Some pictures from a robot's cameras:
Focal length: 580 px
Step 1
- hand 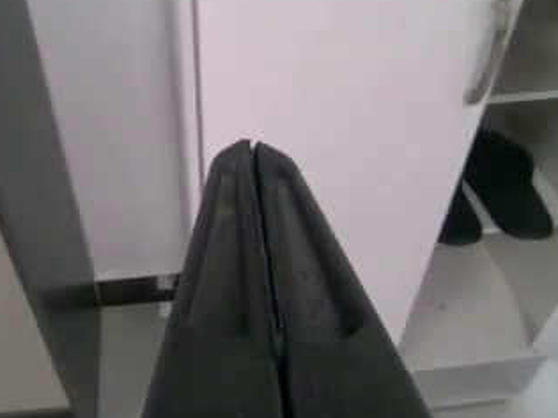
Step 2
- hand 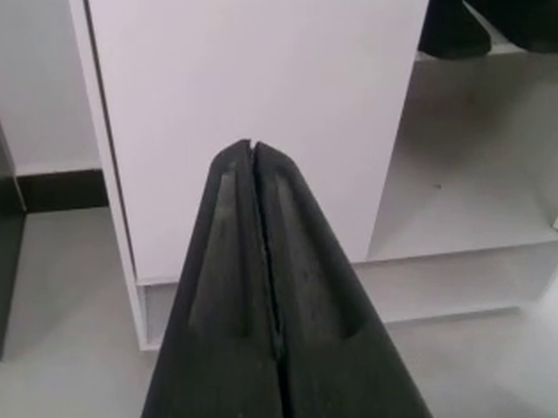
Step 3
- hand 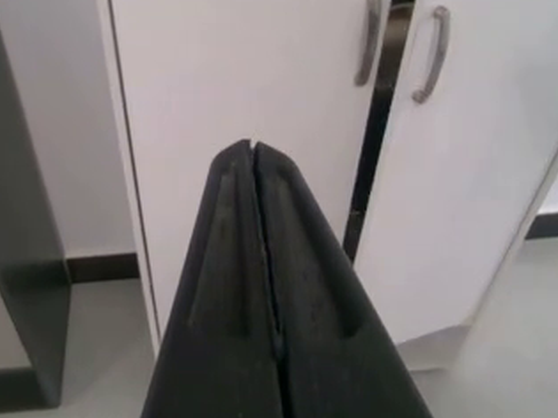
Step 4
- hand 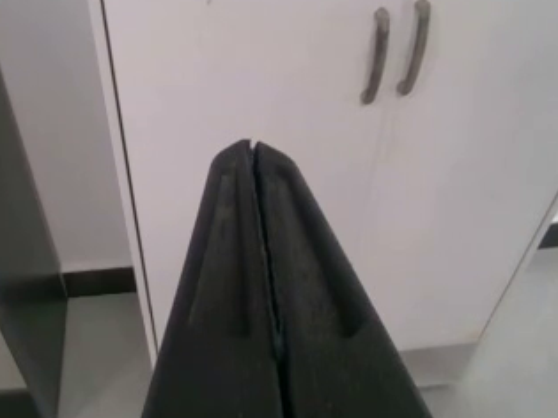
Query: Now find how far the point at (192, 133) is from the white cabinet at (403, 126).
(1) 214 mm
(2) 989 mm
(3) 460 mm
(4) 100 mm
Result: (1) 214 mm
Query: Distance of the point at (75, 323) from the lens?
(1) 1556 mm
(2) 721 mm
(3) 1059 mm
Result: (3) 1059 mm
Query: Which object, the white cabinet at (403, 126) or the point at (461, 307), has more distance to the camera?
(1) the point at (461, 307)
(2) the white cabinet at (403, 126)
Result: (1) the point at (461, 307)
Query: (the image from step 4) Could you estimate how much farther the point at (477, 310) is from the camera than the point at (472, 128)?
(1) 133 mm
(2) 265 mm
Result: (2) 265 mm
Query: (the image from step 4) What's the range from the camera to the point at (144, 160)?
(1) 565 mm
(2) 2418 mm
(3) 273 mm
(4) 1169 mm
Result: (1) 565 mm
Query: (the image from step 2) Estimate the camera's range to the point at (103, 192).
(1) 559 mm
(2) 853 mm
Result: (2) 853 mm
